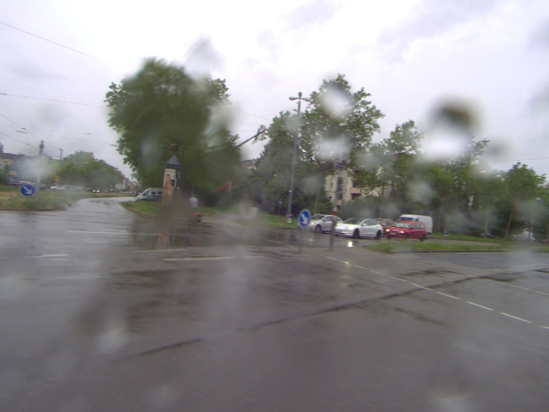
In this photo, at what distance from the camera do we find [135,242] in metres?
9.84

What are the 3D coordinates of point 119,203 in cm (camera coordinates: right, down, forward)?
(-1920, -27, 4278)

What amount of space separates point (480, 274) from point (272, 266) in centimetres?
780

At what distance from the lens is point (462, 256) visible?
59.5ft

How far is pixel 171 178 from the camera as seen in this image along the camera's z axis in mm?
31342

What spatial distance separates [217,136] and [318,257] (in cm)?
2663

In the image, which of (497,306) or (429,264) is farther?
(429,264)

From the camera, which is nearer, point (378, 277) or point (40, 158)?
point (378, 277)

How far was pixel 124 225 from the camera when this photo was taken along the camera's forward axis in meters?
14.7

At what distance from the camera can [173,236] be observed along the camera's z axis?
12696mm

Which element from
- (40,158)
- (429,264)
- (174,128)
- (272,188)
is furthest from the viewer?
(272,188)

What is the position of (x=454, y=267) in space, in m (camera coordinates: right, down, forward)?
(6.72, 2.23, 12.34)

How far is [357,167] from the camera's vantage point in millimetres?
34301

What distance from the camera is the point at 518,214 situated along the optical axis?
63.7 m

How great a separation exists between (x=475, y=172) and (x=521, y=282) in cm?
4835

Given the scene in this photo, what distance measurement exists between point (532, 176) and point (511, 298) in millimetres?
63787

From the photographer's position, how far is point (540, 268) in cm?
1679

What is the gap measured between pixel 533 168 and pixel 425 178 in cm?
2702

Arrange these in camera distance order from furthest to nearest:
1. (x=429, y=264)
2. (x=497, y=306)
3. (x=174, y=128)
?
(x=174, y=128), (x=429, y=264), (x=497, y=306)

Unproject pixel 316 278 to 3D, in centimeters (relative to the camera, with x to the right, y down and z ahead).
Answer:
(96, 156, 753)

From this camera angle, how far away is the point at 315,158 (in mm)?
37516

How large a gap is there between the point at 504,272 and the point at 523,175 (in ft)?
193
